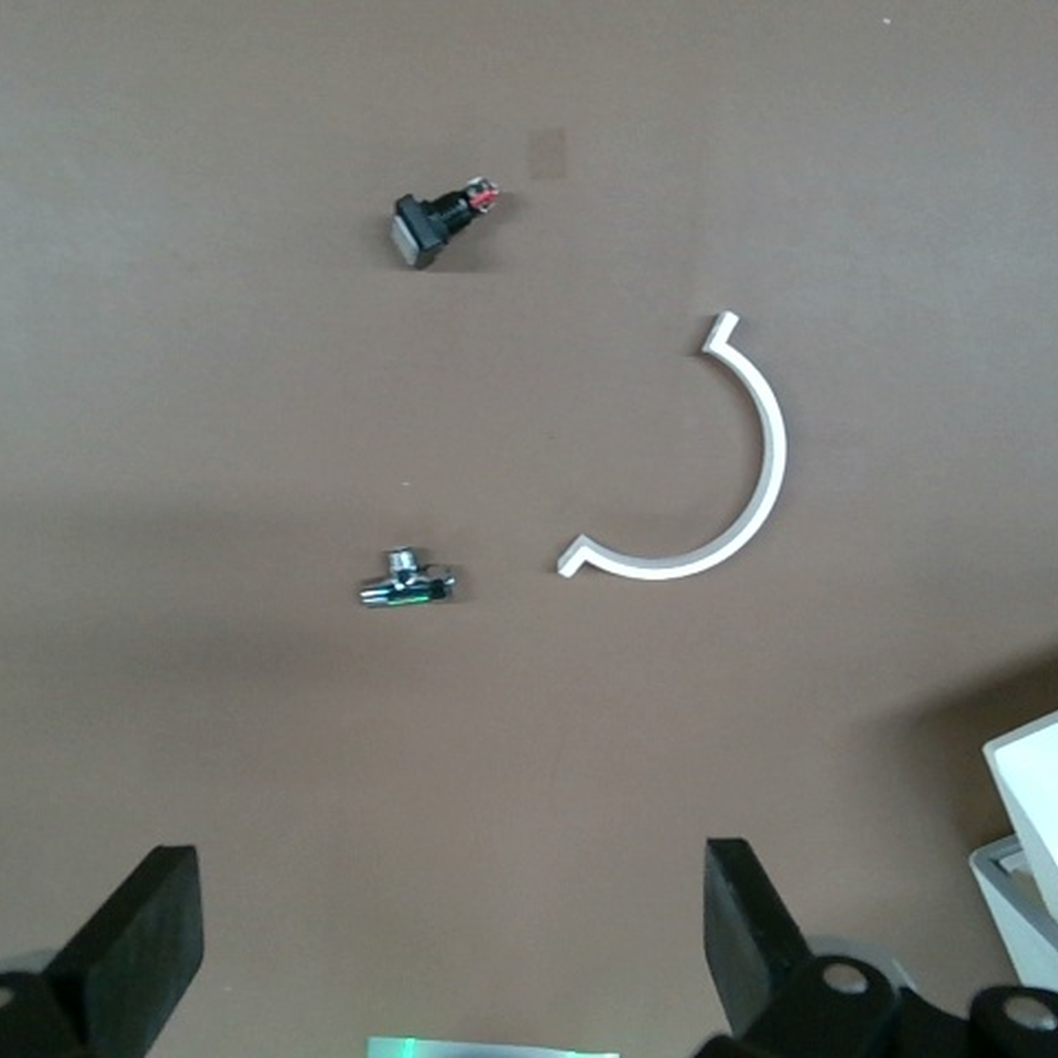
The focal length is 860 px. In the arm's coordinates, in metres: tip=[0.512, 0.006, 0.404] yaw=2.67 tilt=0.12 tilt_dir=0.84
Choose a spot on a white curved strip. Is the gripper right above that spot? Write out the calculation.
White curved strip: pixel (585, 552)
Where the gripper would land: (515, 505)
Offset right in the image ≈ 0.045 m
Offset up in the image ≈ -0.029 m
Image right, in the arm's axes = (cos(yaw), sin(yaw)) = (cos(2.67), sin(2.67)) = (-0.891, 0.454)
Image up, in the arm's axes = (-sin(yaw), cos(yaw)) = (-0.454, -0.891)
Move = offset right · image right + offset up · image up = 0.045 · (-0.891, 0.454) + (-0.029) · (-0.454, -0.891) = (-0.027, 0.046) m
New position = tip + move = (0.512, 0.006) + (-0.027, 0.046) = (0.485, 0.052) m
Distance to move = √((-0.027)² + 0.046²) = 0.053 m
Lined up (within 0.02 m)? 0.053 ≥ 0.02, so no
